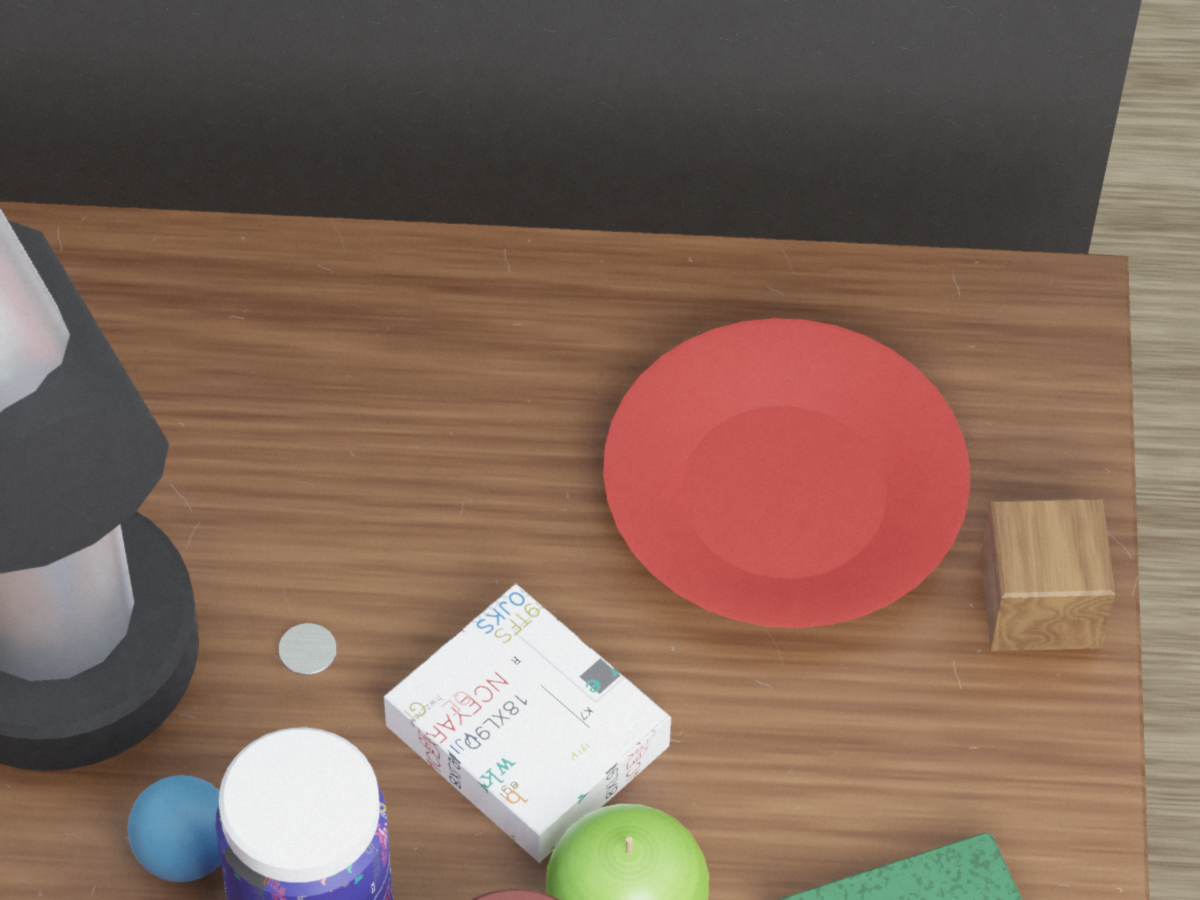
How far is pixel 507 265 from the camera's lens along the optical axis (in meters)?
1.686

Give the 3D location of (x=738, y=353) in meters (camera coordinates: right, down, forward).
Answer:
(0.061, -0.042, 1.642)

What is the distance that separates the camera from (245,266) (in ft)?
5.525

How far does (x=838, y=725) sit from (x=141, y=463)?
0.332m

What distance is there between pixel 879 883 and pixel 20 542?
367 mm

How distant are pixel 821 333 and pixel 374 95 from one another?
33.0cm

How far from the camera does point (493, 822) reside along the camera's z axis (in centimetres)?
153.4

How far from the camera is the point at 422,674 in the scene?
1541 millimetres

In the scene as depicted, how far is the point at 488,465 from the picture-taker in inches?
64.10

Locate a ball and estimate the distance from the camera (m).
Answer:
[176,828], 1.485 m

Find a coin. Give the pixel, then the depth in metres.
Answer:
(307,649), 1.575 metres

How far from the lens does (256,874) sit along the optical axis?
1399 millimetres

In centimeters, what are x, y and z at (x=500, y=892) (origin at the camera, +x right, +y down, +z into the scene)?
(-3.7, 16.5, 139.1)

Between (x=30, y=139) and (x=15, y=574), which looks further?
(x=30, y=139)

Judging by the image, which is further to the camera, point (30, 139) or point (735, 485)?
point (30, 139)

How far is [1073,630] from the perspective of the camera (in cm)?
156.8

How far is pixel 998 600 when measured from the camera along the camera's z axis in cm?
155.2

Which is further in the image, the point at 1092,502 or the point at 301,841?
the point at 1092,502

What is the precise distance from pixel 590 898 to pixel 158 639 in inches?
8.58
